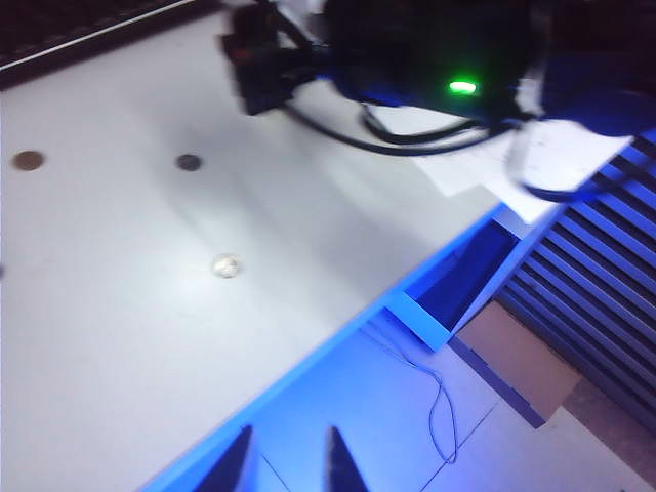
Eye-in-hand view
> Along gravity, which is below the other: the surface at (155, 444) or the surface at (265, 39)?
The surface at (155, 444)
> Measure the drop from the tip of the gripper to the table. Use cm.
About 16.4 centimetres
